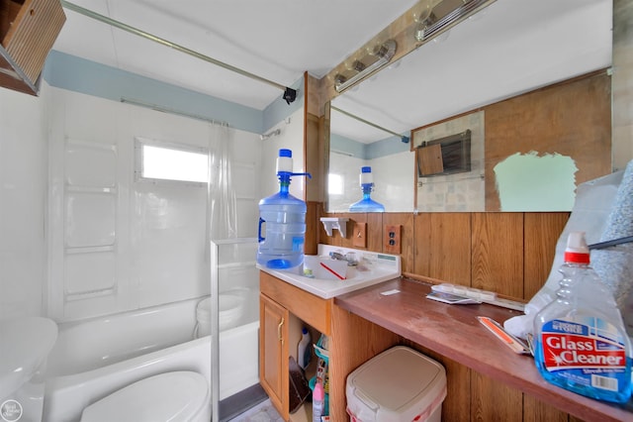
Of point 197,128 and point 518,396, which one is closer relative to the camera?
point 518,396

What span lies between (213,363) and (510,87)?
6.37ft

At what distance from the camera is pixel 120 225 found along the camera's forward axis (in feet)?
5.36

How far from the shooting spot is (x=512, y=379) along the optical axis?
1.42 feet

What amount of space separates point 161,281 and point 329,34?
85.7 inches

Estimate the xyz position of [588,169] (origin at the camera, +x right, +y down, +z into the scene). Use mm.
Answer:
(814, -123, 636)

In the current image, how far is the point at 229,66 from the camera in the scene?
4.55ft

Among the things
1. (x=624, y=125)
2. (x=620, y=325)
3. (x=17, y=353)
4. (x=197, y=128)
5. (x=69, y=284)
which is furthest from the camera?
(x=197, y=128)

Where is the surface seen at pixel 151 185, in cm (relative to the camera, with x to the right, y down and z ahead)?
(-135, -21, 175)

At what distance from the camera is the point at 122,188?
1638 millimetres

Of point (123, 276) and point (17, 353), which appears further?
point (123, 276)

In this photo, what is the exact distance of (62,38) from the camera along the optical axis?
132 centimetres

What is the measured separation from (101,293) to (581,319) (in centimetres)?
242

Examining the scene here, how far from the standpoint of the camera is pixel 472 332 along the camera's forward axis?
0.59 metres

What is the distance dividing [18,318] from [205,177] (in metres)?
1.32

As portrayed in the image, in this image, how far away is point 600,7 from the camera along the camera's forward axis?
2.09 ft

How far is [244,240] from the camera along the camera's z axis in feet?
4.58

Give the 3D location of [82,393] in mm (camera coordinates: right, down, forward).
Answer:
(-1067, 833, 972)

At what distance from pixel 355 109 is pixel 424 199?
0.75 meters

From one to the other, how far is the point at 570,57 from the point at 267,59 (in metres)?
1.46

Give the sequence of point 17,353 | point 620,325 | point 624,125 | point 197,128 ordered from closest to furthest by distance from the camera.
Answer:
point 620,325, point 624,125, point 17,353, point 197,128

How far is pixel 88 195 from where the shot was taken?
154 centimetres

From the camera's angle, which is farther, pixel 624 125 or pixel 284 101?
pixel 284 101
